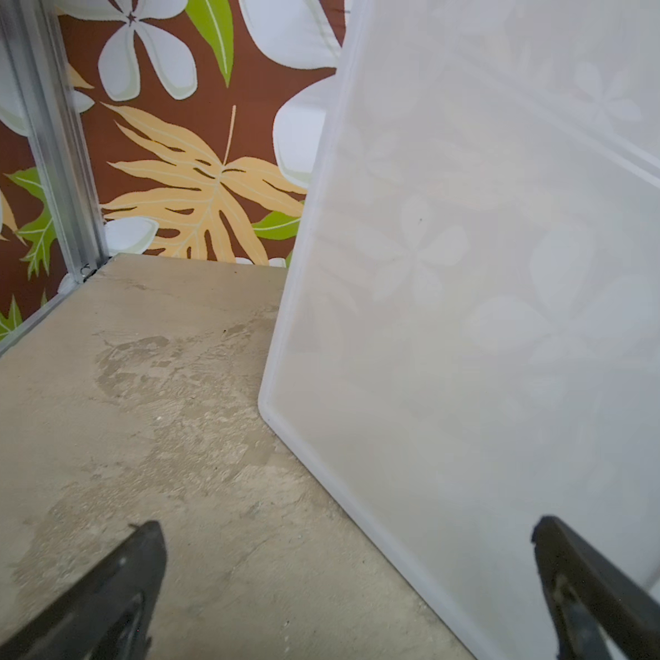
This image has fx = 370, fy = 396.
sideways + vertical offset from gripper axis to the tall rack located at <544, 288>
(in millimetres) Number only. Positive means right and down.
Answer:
[75, -35]
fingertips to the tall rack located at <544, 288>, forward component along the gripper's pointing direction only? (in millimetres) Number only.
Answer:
75
